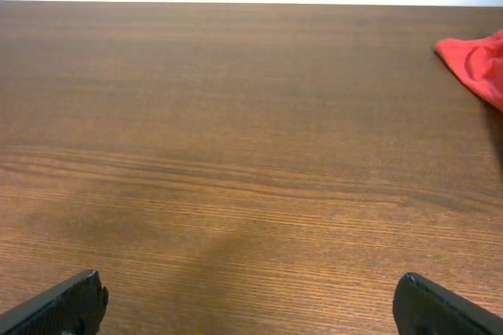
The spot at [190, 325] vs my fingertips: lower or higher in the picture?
lower
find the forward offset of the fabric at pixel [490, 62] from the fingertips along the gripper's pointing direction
roughly 32.0 centimeters
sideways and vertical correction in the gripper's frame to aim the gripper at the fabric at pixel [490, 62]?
28.5 centimeters right and 3.8 centimeters up
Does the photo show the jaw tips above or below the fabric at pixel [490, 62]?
below
